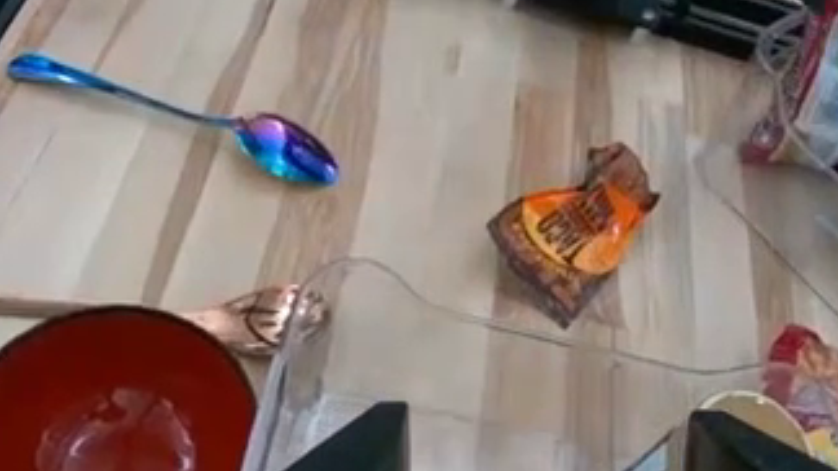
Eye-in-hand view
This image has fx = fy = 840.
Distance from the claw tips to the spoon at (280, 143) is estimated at 420 mm.
